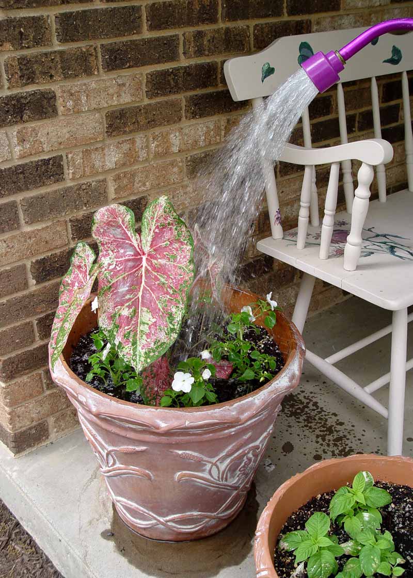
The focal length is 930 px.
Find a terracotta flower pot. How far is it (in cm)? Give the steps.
Position in the image: (180, 444)
Edge pixels: (100, 470), (298, 380)
Size in the image = sqrt((298 - 100)**2 + (470 - 380)**2) = 217 px
Real size ~ 34.5 cm
Depth = focal length * real size / size in the image = 930 * 34.5 / 217 = 147.9 cm
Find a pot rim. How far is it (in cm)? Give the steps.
Position in the image: (203, 408)
Edge pixels: (52, 372), (303, 355)
Size in the image = sqrt((303 - 52)**2 + (372 - 355)**2) = 252 px
Real size ~ 40.8 cm
Depth = focal length * real size / size in the image = 930 * 40.8 / 252 = 150.6 cm
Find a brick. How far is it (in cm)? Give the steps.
Position in the image: (51, 66)
Edge pixels: (5, 73), (97, 59)
Size in the image = sqrt((97 - 5)**2 + (73 - 59)**2) = 93 px
Real size ~ 15.6 cm
Depth = focal length * real size / size in the image = 930 * 15.6 / 93 = 156.0 cm
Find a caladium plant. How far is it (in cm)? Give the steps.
Position in the image: (130, 283)
Edge pixels: (52, 367), (165, 197)
Size in the image = sqrt((165 - 52)**2 + (367 - 197)**2) = 204 px
Real size ~ 29.5 cm
Depth = focal length * real size / size in the image = 930 * 29.5 / 204 = 134.5 cm
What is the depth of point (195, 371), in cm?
146.9
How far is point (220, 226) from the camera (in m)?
1.810
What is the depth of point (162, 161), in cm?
177.6
